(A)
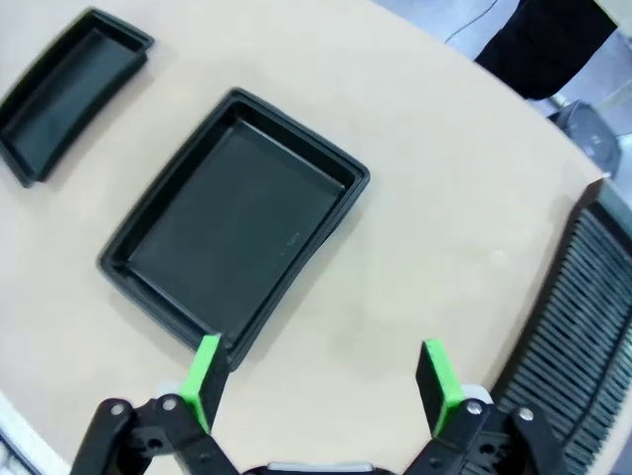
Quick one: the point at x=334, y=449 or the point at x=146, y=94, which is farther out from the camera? point at x=146, y=94
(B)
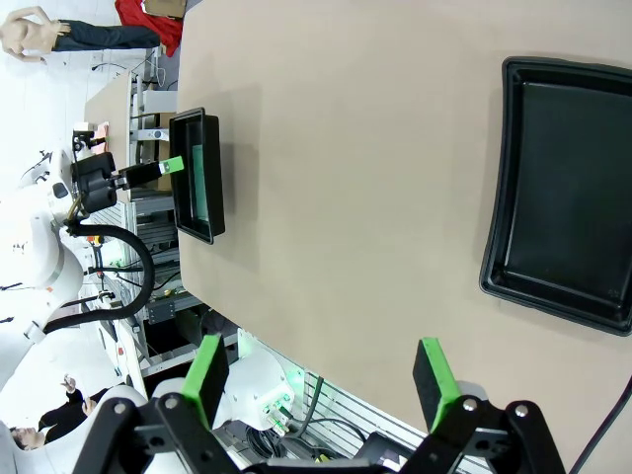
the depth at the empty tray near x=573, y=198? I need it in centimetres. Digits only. 22.5
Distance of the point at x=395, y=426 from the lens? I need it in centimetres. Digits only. 56.4
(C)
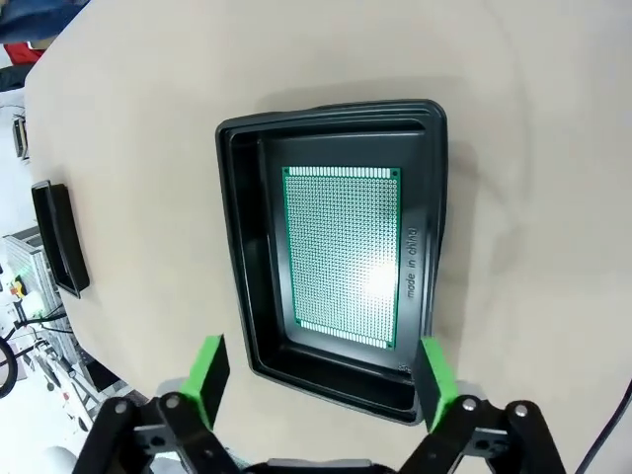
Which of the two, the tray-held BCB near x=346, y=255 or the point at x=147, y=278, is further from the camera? point at x=147, y=278
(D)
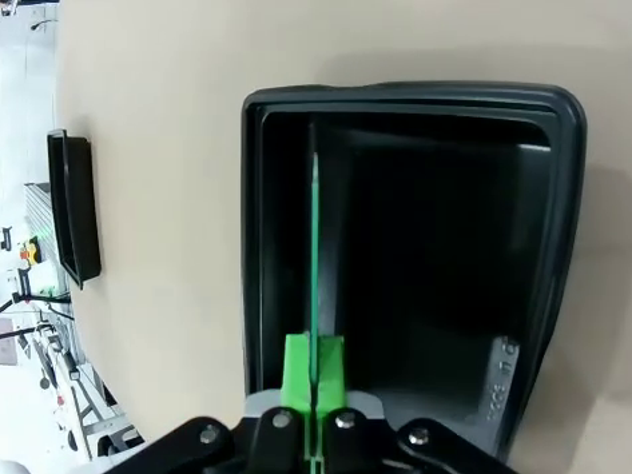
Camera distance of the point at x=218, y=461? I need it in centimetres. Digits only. 9.4
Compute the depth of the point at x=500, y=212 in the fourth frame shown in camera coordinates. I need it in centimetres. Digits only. 14.7
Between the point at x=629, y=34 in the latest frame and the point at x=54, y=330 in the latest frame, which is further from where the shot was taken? point at x=54, y=330 in the latest frame
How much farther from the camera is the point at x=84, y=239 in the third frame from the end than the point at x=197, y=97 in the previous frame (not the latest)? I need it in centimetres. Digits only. 166.8
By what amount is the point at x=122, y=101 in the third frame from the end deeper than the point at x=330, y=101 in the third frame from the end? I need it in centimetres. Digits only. 93.9
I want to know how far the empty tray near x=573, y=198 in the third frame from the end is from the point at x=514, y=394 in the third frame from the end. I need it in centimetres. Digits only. 19.0
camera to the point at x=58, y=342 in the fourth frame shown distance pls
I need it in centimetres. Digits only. 180.7
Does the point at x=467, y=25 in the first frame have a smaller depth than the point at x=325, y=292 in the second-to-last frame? no
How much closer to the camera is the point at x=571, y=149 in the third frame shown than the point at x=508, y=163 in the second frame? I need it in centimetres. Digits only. 9.7
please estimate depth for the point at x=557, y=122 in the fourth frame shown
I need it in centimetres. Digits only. 10.2
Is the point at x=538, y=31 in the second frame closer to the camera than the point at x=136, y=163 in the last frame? yes
